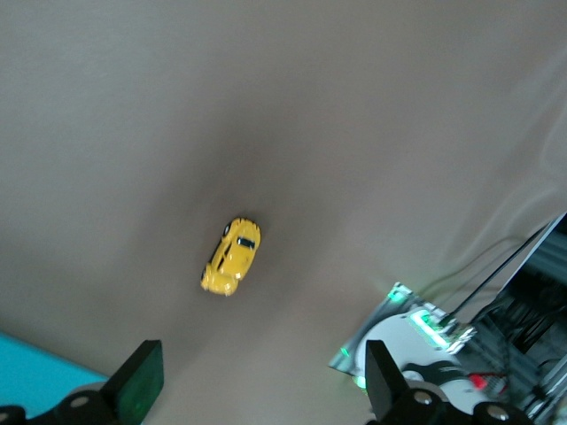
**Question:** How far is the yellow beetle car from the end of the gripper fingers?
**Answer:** 27.0 centimeters

